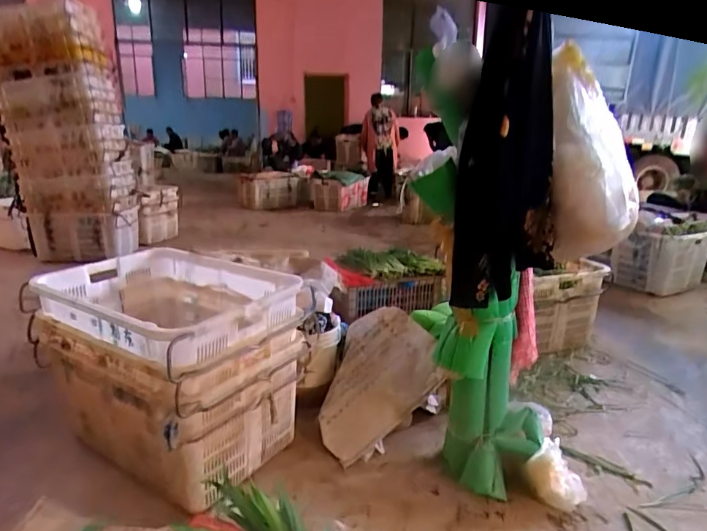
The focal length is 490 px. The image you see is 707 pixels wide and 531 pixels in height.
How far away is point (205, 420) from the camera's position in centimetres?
111.6

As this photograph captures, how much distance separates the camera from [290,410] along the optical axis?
1.447m

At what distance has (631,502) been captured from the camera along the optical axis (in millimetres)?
1358

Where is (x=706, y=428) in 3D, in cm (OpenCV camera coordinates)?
(116.5, 53.8, 167.8)

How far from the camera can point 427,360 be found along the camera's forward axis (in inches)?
61.86

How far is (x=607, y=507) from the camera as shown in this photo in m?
1.329

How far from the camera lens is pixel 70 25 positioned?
7.372ft

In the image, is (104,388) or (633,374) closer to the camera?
(104,388)

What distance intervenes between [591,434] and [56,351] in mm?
1691

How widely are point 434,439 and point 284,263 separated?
1003mm

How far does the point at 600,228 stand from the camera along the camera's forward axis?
1043 millimetres

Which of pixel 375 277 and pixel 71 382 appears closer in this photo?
pixel 71 382

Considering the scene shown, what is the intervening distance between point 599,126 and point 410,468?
1039mm

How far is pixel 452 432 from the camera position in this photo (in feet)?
4.570

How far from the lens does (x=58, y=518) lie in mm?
1176

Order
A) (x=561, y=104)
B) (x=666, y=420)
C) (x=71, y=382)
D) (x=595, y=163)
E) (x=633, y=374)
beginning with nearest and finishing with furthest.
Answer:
(x=595, y=163)
(x=561, y=104)
(x=71, y=382)
(x=666, y=420)
(x=633, y=374)

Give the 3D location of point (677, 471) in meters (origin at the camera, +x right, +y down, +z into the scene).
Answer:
(0.944, 0.601, 1.478)

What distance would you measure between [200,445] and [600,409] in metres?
1.417

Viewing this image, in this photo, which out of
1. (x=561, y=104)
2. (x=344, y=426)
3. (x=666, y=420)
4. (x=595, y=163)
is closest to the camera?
(x=595, y=163)

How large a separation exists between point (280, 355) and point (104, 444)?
0.559 m

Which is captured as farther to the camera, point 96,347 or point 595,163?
point 96,347

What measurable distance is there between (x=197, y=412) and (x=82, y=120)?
1.979 m

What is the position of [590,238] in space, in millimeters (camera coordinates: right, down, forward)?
(503, -58, 1071)
